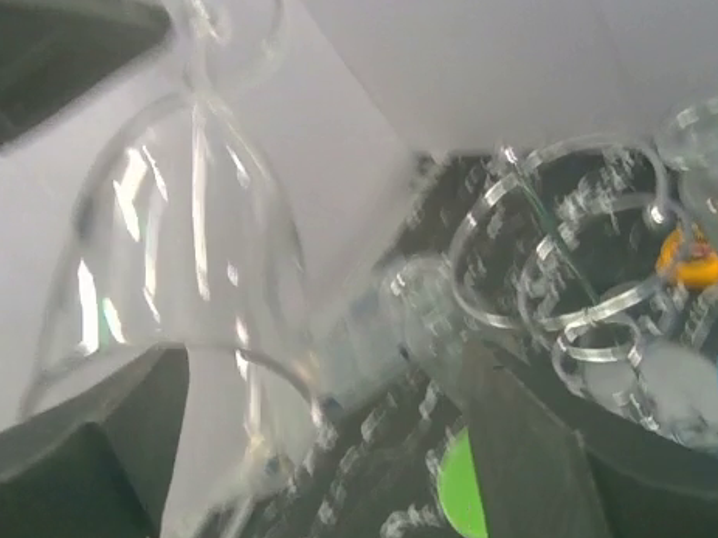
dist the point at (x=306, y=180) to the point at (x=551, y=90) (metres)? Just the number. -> 0.352
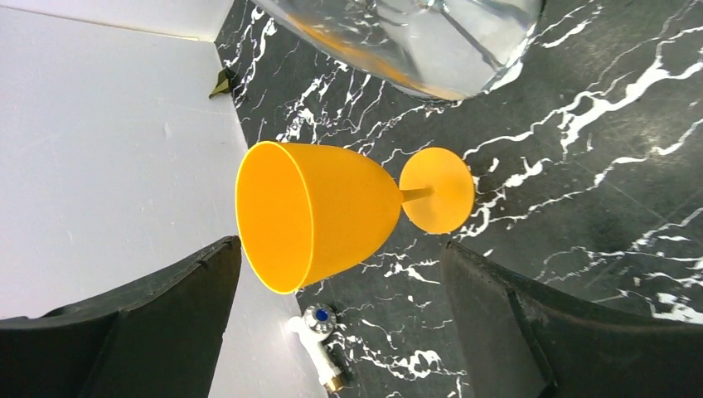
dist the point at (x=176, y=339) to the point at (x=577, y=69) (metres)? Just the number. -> 0.263
